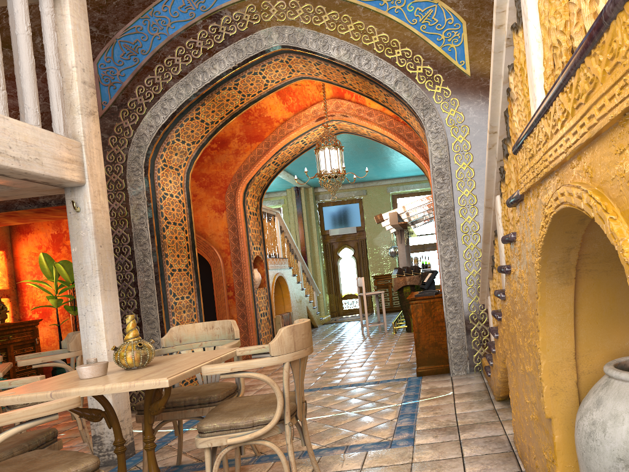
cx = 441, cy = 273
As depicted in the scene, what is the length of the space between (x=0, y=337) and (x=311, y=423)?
6.97 metres

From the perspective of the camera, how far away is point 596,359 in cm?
242

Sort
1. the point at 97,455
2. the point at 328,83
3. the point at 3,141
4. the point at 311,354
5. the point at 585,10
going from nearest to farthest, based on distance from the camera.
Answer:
the point at 585,10 < the point at 3,141 < the point at 97,455 < the point at 328,83 < the point at 311,354

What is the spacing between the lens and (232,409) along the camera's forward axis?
132 inches

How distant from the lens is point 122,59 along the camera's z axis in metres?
6.62

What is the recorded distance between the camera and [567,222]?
1.94m

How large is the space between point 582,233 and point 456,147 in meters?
4.87

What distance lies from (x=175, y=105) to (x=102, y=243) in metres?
2.65

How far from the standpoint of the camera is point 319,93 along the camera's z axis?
377 inches

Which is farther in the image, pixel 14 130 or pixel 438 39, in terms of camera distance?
pixel 438 39

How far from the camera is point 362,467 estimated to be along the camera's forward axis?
12.8 feet

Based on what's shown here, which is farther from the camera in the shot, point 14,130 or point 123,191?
point 123,191

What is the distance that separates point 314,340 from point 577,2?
11.2 metres

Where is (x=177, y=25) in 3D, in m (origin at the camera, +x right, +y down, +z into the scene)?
(-3.39, -3.14, 6.63)

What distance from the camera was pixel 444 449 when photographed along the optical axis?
406 cm

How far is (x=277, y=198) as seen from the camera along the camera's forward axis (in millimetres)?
17601

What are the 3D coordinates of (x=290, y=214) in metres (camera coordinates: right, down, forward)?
(-4.98, -1.94, 17.29)

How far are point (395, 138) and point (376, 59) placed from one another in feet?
10.6

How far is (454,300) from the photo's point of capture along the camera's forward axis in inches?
261

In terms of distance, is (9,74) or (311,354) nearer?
(9,74)

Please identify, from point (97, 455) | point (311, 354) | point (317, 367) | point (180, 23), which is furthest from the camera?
point (311, 354)

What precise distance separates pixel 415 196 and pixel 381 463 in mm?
14424

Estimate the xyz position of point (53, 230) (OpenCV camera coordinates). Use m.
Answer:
(-7.29, -0.81, 9.84)
